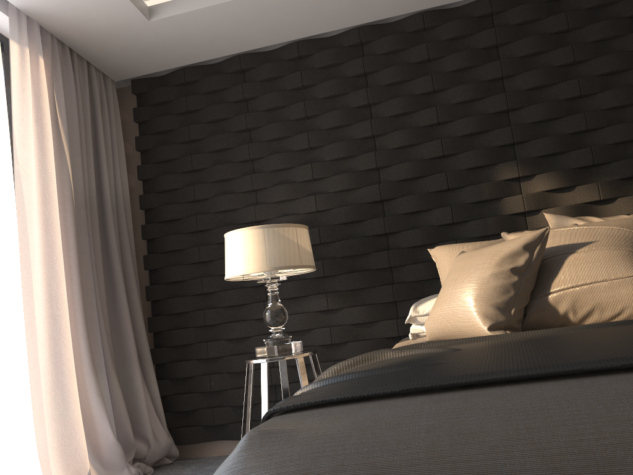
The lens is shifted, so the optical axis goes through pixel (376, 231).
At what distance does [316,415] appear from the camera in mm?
1174

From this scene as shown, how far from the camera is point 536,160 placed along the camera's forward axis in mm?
3055

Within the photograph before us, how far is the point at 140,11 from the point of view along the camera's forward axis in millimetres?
2923

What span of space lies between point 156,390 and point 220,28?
7.23ft

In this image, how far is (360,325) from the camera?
3.19 meters

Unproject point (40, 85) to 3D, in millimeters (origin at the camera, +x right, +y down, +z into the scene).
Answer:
(-1760, -768, 2852)

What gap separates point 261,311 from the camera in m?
3.29

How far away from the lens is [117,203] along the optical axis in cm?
347

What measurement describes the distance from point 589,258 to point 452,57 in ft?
5.56

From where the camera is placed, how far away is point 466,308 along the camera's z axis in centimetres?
195

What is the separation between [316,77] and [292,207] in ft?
2.71

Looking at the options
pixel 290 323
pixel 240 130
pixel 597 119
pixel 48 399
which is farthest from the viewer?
pixel 240 130

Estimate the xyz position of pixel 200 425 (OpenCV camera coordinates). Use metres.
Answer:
(-1.07, 1.18, 3.32)

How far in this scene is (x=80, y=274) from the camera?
2.83 m

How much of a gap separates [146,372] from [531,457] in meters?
2.98

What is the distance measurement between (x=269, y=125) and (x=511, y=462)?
113 inches

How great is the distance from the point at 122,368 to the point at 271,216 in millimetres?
1224

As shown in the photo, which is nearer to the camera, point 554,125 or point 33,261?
point 33,261

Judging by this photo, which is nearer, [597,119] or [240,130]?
[597,119]

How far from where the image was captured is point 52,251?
274 centimetres

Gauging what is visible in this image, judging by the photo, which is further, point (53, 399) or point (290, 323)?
point (290, 323)

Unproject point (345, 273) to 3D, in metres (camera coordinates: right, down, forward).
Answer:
(-0.19, 0.25, 3.24)

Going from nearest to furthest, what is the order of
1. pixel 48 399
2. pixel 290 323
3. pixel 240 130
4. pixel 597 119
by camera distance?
pixel 48 399
pixel 597 119
pixel 290 323
pixel 240 130
